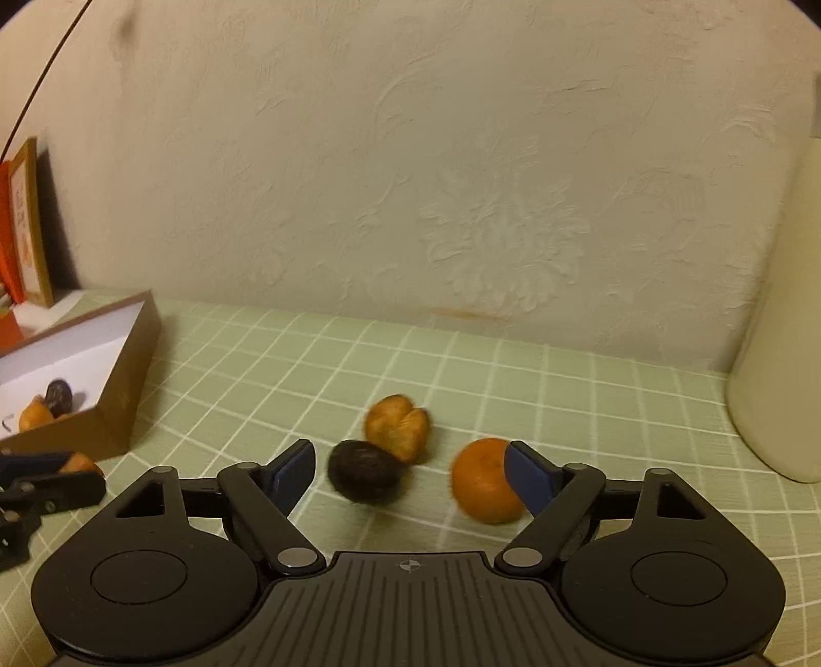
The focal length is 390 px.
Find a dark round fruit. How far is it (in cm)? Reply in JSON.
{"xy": [363, 473], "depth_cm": 18.5}
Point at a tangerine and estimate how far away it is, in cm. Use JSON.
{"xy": [480, 487], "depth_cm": 16.7}
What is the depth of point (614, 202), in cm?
24.4
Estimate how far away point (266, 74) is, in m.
0.266
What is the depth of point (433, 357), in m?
0.300
